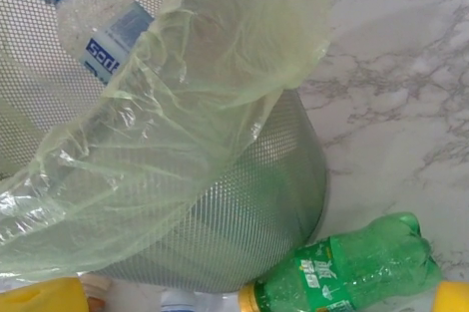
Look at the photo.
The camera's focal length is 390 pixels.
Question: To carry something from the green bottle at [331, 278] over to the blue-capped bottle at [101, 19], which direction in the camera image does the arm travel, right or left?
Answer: Left.

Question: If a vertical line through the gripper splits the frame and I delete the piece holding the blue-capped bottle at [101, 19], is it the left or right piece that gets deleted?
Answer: Left.

